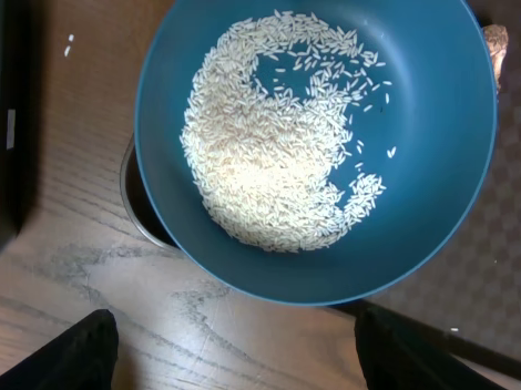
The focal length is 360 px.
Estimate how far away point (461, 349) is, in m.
0.293
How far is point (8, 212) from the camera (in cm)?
21.5
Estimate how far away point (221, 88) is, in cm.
22.2
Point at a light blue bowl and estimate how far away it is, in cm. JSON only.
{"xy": [436, 122], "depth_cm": 22.7}
